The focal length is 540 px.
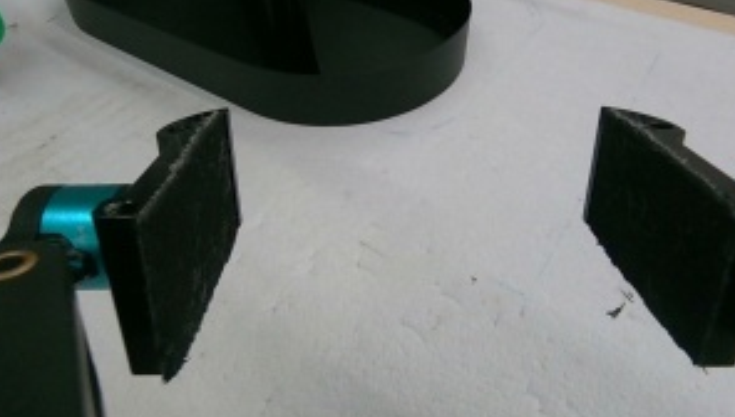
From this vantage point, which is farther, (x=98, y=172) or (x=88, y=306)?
(x=98, y=172)

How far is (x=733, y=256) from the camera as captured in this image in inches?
2.87

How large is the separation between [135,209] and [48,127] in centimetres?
24.3

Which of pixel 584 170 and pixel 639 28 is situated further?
pixel 639 28

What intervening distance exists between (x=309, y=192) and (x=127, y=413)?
108 mm

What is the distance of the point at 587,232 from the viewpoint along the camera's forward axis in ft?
0.71

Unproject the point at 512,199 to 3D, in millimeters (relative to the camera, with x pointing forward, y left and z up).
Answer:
(231, -62, 4)

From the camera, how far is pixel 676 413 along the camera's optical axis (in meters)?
0.17

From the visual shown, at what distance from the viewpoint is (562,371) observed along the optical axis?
0.18m

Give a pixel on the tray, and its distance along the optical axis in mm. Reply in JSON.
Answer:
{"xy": [391, 80], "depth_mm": 256}

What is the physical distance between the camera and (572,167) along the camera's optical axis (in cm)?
24.4

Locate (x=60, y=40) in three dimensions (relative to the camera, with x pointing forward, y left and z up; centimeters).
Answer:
(33.8, 19.6, 10.7)

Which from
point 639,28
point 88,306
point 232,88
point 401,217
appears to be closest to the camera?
point 88,306

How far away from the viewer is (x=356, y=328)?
18.9cm

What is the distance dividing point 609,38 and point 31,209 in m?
0.33

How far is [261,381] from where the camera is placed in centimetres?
17.7

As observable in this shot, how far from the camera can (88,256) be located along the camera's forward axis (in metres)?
0.08

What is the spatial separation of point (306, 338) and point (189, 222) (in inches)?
4.18
